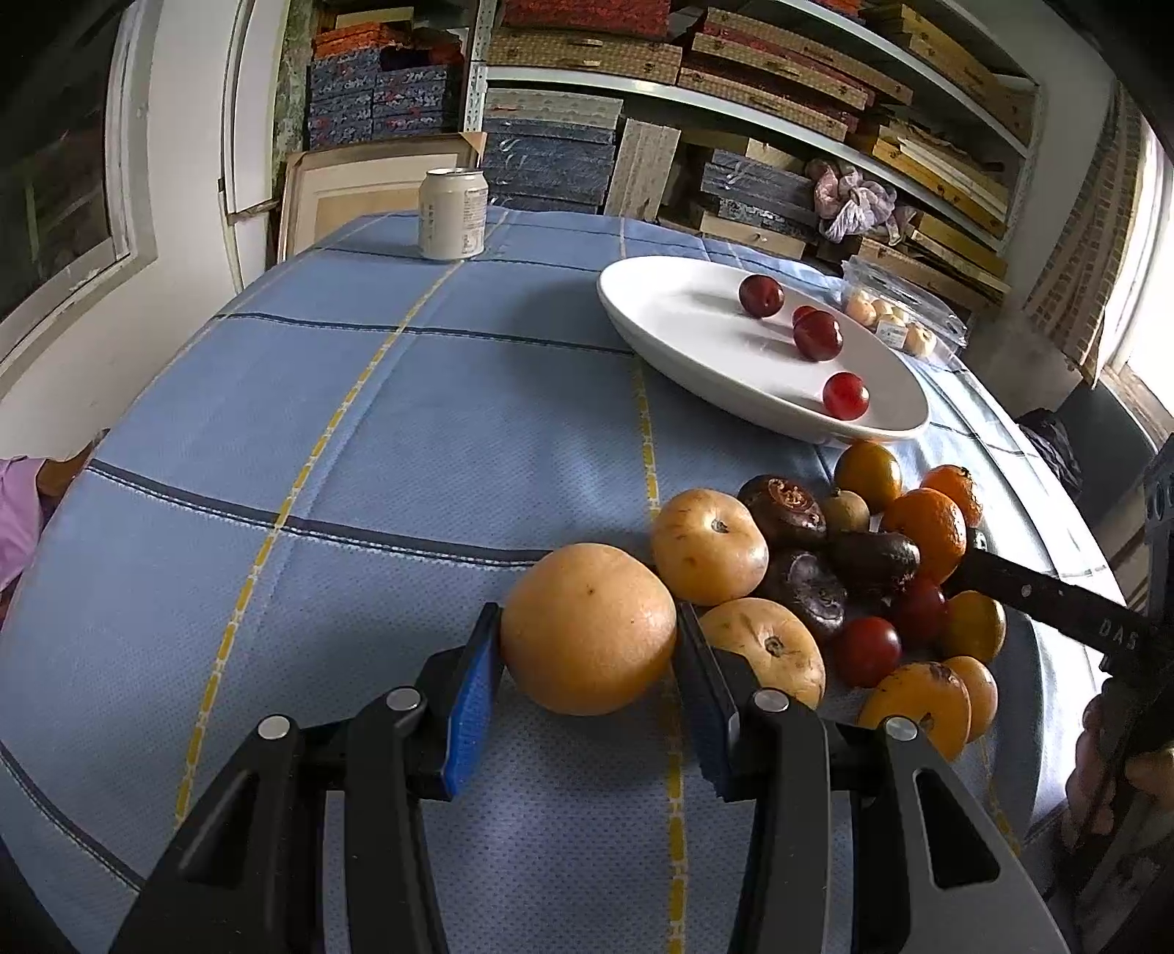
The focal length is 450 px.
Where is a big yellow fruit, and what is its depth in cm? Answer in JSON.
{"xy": [588, 621], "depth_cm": 9.7}
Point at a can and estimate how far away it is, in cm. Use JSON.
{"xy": [454, 197], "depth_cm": 31.6}
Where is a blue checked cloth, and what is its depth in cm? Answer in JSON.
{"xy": [352, 461], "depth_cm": 18.2}
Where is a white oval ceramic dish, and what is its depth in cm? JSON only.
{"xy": [679, 312], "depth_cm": 32.6}
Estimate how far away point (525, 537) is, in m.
0.171
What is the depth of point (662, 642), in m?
0.101
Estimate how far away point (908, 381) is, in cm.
27.8
